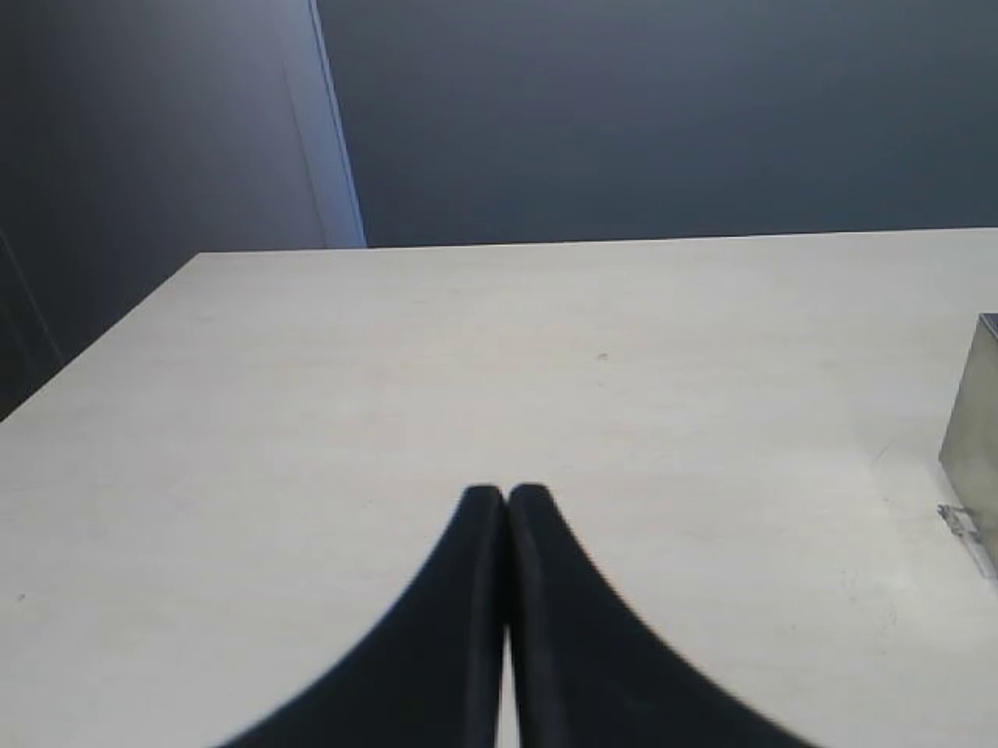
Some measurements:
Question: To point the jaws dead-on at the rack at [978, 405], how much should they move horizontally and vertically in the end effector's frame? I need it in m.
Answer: right 0.231 m, down 0.089 m

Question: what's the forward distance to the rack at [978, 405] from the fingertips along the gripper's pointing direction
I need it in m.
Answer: about 0.238 m

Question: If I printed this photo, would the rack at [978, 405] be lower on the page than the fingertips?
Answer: no

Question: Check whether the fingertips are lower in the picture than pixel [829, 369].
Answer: yes

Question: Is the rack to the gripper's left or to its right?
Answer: right

